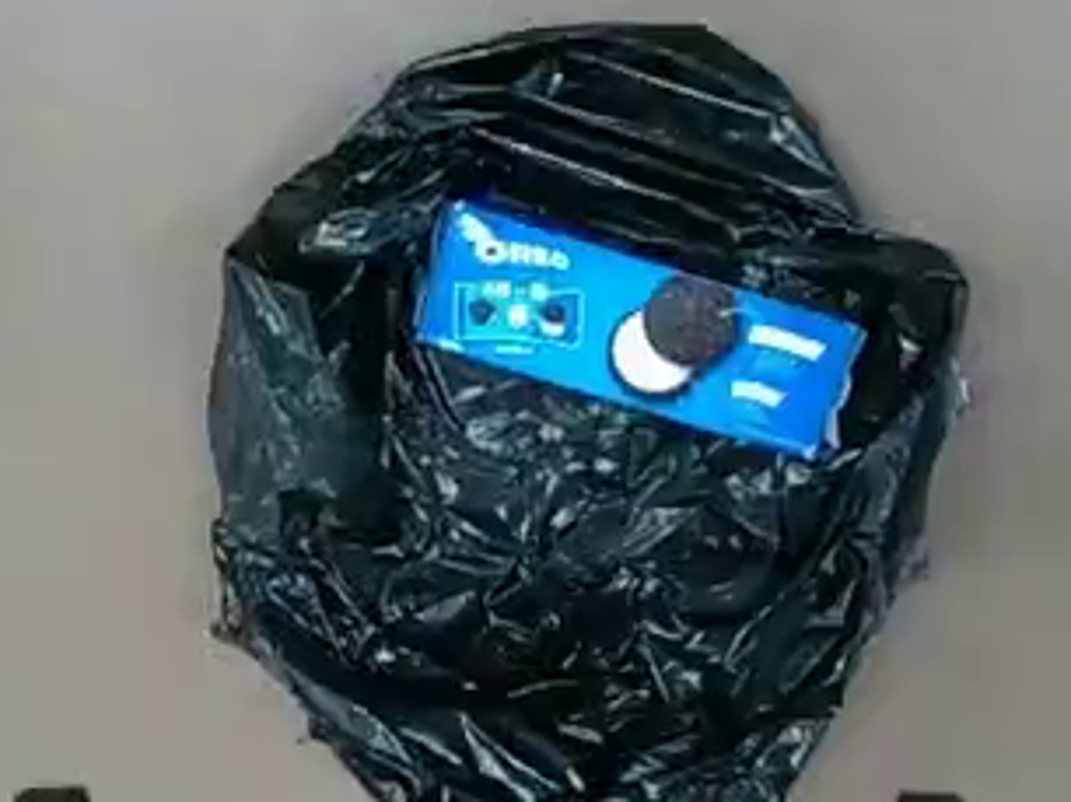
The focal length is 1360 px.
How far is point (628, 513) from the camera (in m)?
0.631
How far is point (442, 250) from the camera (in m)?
0.560
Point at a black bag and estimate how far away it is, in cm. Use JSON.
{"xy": [572, 597], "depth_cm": 64.3}
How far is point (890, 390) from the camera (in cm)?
58.0
